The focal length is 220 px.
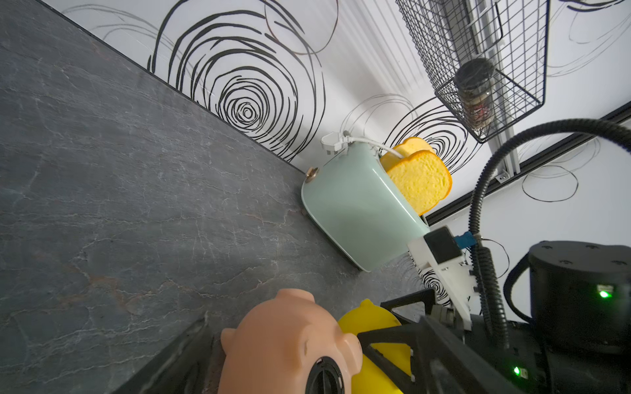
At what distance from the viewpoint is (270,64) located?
400mm

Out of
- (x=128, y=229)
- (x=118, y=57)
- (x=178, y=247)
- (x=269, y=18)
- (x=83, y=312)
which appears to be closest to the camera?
(x=83, y=312)

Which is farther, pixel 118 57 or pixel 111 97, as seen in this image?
pixel 118 57

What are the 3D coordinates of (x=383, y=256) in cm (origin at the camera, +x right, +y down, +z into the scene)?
(13.7, 10.6, 43.5)

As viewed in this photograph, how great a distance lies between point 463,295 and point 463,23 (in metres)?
0.407

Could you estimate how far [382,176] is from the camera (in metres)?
0.363

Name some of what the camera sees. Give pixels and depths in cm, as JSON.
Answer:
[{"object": "dark-lidded jar", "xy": [474, 92], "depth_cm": 28.8}, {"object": "seated plug", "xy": [331, 143], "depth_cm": 37.6}]

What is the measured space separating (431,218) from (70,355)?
3.119 feet

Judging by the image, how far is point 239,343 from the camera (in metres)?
0.159

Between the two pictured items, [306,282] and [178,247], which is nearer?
[178,247]

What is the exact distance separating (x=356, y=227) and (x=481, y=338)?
228mm

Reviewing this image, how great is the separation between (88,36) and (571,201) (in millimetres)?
1113

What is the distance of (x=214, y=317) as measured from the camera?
0.217 m

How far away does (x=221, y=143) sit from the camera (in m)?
0.363

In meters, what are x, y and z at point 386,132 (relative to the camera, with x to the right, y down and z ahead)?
(0.184, -0.157, 0.554)

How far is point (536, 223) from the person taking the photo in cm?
67.4

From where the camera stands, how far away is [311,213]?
0.412 meters

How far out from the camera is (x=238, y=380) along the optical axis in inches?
5.67
